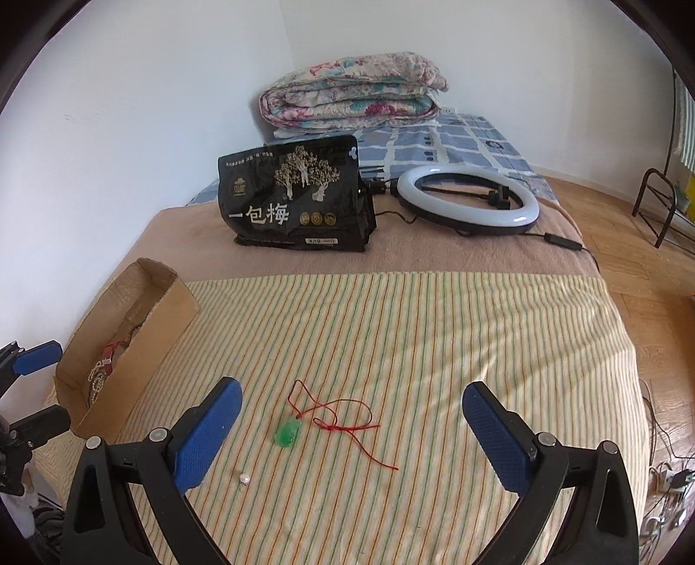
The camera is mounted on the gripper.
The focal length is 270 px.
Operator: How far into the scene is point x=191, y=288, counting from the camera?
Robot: 36.1 centimetres
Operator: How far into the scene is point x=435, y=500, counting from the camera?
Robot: 15.4 centimetres
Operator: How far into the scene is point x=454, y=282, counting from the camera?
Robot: 29.1 centimetres
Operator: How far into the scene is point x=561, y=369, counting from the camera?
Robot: 19.5 centimetres
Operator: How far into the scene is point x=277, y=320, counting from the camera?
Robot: 29.4 centimetres
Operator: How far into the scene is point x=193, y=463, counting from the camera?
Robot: 6.5 centimetres
